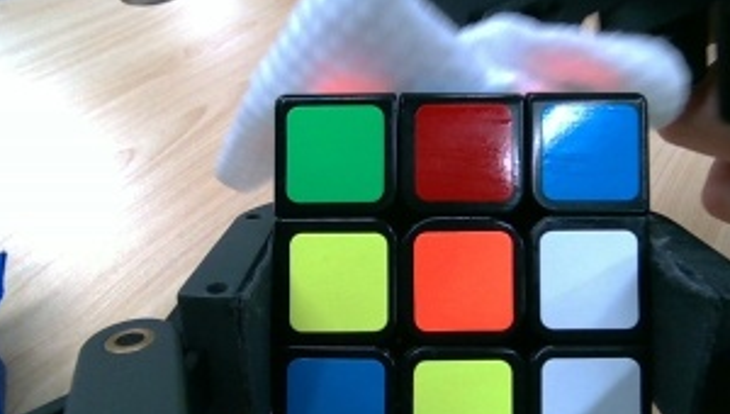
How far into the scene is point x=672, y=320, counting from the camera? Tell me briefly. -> The camera is separated from point x=672, y=320 by 76 millimetres.
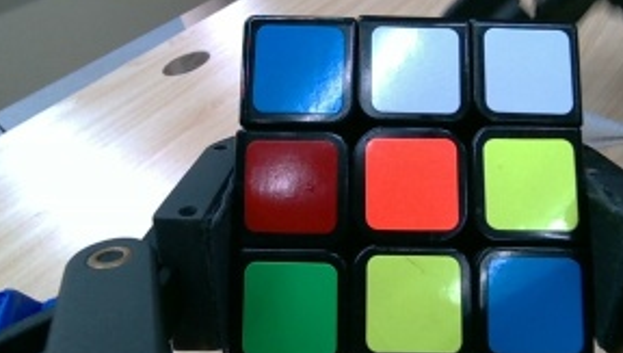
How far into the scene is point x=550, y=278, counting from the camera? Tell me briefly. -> The camera is separated from point x=550, y=278 by 77 millimetres.
